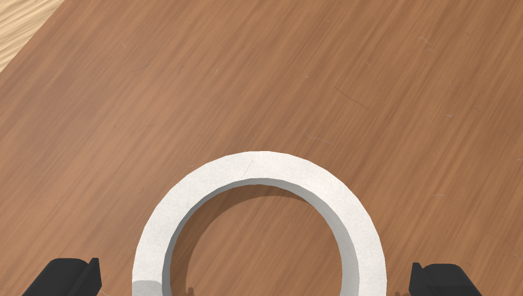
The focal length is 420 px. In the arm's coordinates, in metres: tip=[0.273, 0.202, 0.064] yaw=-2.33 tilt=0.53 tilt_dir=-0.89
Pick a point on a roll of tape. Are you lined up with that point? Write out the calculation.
Roll of tape: pixel (267, 172)
Spot straight below the gripper: (243, 257)
Gap right in the picture ≈ 0.008 m
Gap up in the picture ≈ 0.035 m
Picture right, in the arm's axes = (cos(yaw), sin(yaw)) = (cos(-2.33), sin(-2.33)) = (-0.688, -0.725)
Picture up, in the arm's axes = (-sin(yaw), cos(yaw)) = (0.725, -0.688)
Move = gap right × picture right + gap up × picture up = 0.008 × (-0.688, -0.725) + 0.035 × (0.725, -0.688) = (0.020, -0.030) m
Target = tip + move = (0.273, 0.202) + (0.020, -0.030) = (0.293, 0.172) m
Distance to move = √(0.020² + (-0.030)²) = 0.036 m
Lined up (within 0.02 m)? 0.036 ≥ 0.02, so no
